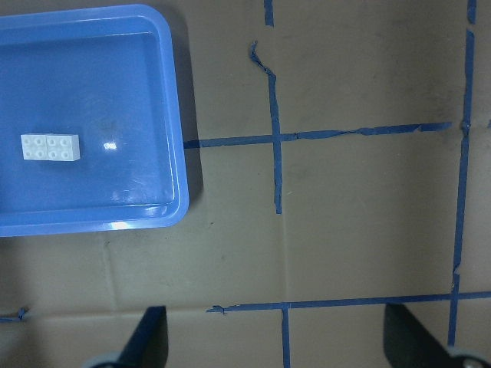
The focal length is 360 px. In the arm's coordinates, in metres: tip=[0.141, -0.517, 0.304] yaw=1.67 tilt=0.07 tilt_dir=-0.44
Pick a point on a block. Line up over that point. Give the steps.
Block: pixel (34, 149)
Going straight down, the gripper lands at: (264, 187)
Offset right in the image ≈ -0.288 m
Offset up in the image ≈ 0.060 m
Image right, in the arm's axes = (cos(yaw), sin(yaw)) = (cos(1.67), sin(1.67)) = (-0.099, 0.995)
Image up, in the arm's axes = (-sin(yaw), cos(yaw)) = (-0.995, -0.099)
Move = offset right × image right + offset up × image up = -0.288 × (-0.099, 0.995) + 0.060 × (-0.995, -0.099) = (-0.031, -0.292) m
Target = tip + move = (0.141, -0.517) + (-0.031, -0.292) = (0.110, -0.809) m
Distance to move = √((-0.031)² + (-0.292)²) = 0.294 m
Lined up already (within 0.02 m)? 0.294 ≥ 0.02, so no
